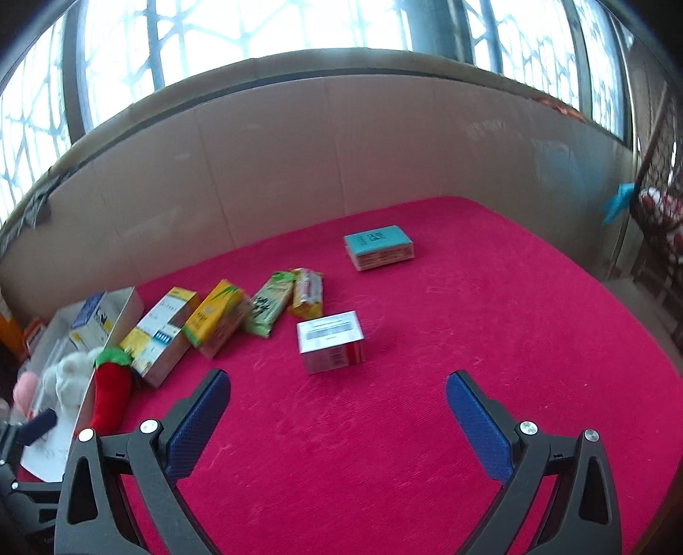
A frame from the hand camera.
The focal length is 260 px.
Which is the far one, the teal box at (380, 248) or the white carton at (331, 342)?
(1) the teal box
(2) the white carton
1
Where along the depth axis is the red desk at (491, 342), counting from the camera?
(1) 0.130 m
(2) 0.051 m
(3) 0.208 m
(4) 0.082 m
3
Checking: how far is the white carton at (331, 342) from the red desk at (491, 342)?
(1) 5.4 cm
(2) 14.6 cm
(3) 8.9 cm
2
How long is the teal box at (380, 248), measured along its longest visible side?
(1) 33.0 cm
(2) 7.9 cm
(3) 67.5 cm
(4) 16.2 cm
2
